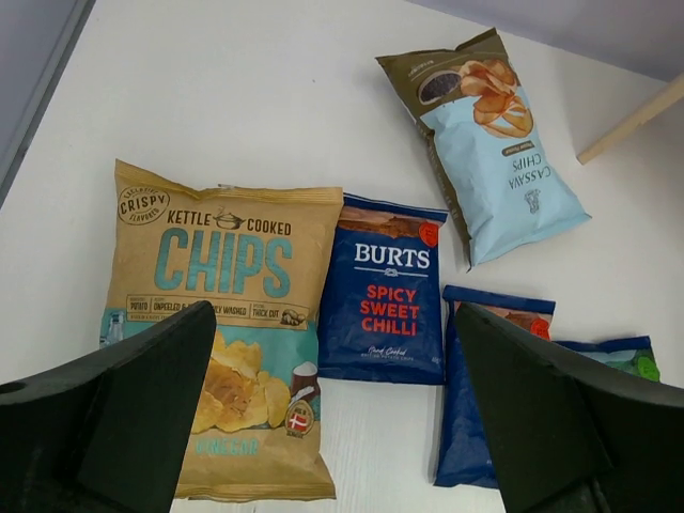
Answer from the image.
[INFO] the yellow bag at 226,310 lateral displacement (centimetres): left 9
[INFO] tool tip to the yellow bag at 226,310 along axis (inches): 4
